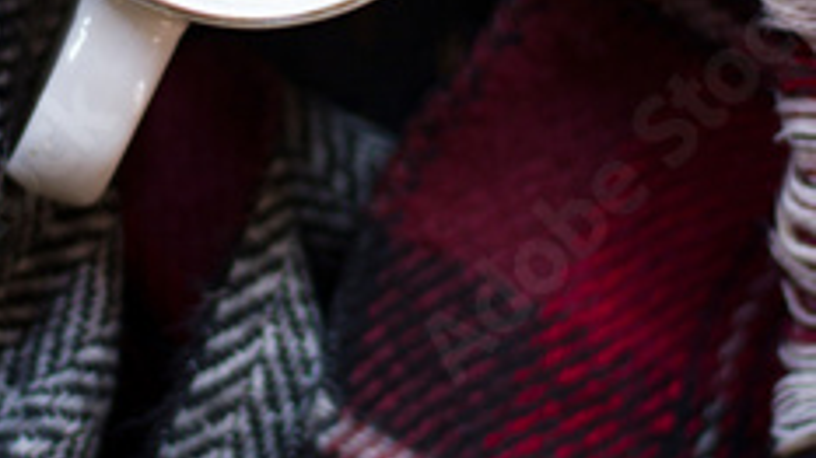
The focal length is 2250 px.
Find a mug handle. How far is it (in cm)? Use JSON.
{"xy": [92, 96], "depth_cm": 33.3}
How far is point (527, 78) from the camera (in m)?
0.395
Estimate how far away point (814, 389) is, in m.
0.372
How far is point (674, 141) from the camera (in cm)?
39.4
